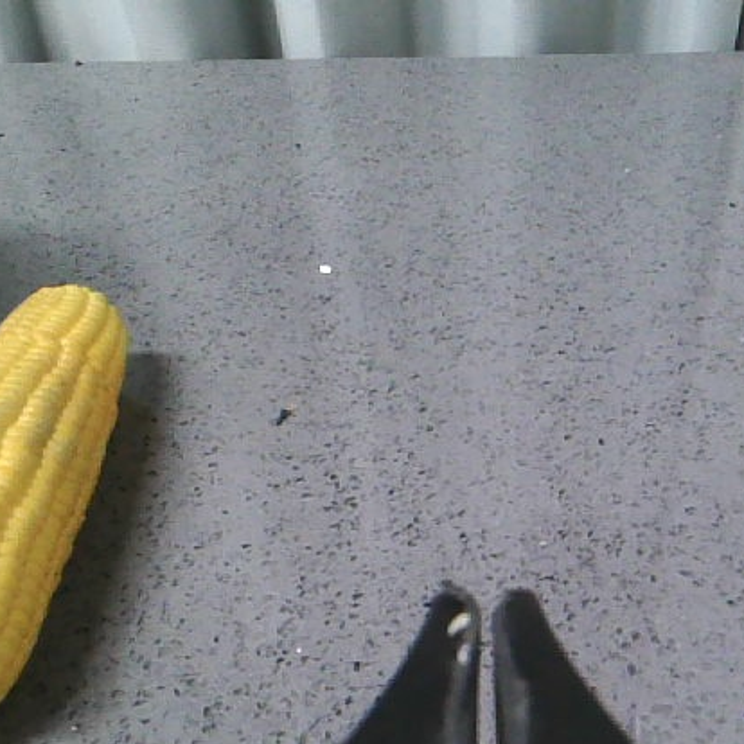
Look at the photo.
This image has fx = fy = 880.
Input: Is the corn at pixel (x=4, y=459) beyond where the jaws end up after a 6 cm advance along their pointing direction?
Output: yes
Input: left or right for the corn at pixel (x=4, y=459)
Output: left
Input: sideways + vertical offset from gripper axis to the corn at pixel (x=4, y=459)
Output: 12.9 cm left, 2.5 cm down
